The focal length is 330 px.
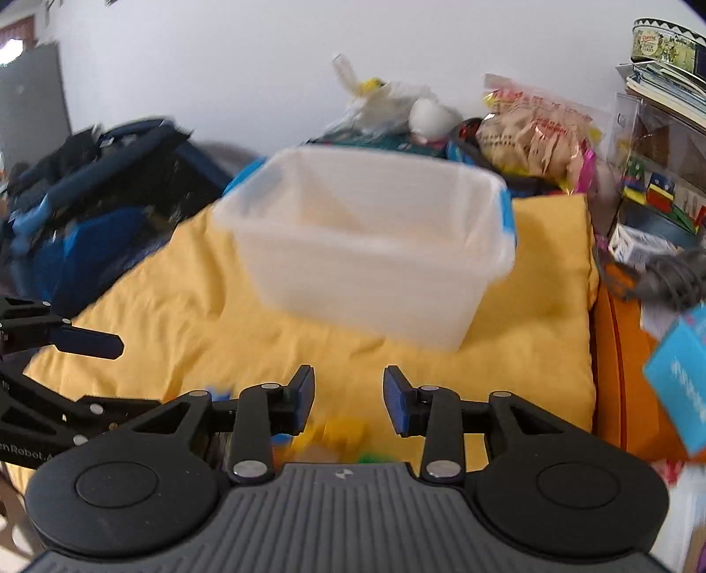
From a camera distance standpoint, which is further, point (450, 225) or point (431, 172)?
point (450, 225)

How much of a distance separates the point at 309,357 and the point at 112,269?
0.641 meters

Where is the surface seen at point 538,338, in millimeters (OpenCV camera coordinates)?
(209, 46, 322)

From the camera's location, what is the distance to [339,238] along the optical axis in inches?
9.69

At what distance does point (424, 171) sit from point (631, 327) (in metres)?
0.293

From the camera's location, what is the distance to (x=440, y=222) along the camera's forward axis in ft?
1.270

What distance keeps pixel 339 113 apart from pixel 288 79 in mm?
179

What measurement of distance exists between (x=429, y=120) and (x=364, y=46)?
26.5cm

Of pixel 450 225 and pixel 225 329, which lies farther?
pixel 450 225

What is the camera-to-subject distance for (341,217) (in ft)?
1.412

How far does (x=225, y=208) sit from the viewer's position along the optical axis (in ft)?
0.938

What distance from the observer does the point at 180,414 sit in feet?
0.255

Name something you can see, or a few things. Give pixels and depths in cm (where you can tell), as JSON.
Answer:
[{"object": "light blue box", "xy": [679, 388]}, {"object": "tin", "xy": [661, 53]}, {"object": "translucent white bin", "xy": [366, 273], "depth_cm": 27.5}, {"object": "snack bag", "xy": [533, 128], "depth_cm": 43.1}]

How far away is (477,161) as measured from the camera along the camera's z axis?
489 mm

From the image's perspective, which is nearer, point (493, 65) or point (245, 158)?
point (493, 65)

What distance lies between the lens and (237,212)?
29.7 centimetres

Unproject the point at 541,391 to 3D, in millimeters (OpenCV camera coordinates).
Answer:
(189, 93, 276)

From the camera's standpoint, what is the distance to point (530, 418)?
0.245 ft
